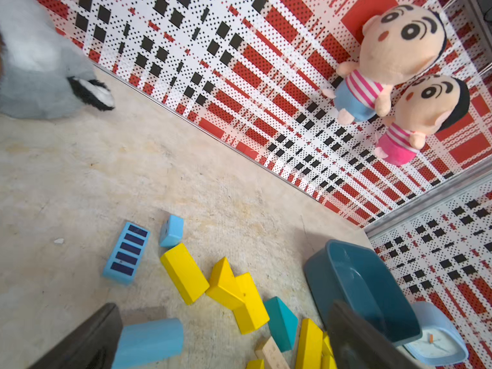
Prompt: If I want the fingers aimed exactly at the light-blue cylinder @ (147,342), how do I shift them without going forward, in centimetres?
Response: 6.3 centimeters left, 9.9 centimeters down

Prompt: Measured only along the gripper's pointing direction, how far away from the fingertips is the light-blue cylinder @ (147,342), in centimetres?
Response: ~4.5 centimeters

